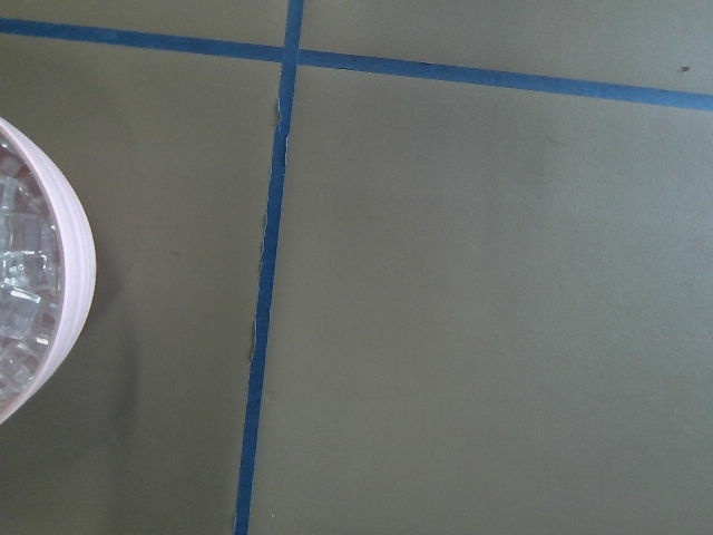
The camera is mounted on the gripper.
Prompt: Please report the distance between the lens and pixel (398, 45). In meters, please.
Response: Depth: 0.340 m.

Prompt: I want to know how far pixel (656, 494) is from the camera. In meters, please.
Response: Its depth is about 0.358 m.

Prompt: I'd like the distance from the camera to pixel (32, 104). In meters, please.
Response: 0.343 m from the camera.

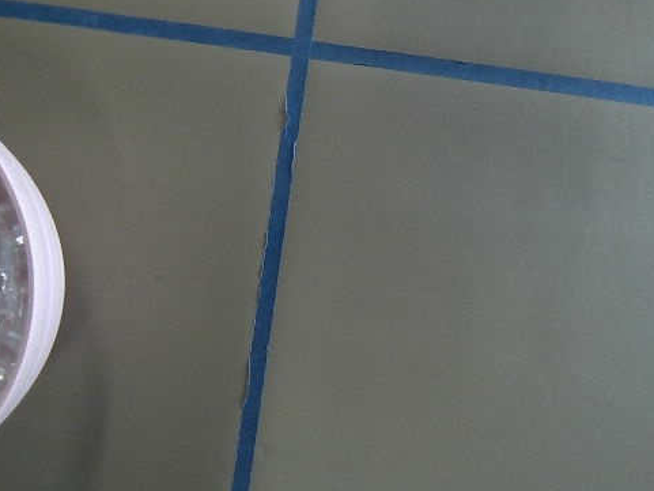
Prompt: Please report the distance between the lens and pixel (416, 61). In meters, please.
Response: Depth: 0.360 m.

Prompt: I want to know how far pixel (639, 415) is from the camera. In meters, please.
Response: Its depth is about 0.347 m.

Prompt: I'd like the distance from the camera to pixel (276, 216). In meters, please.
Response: 0.362 m from the camera.

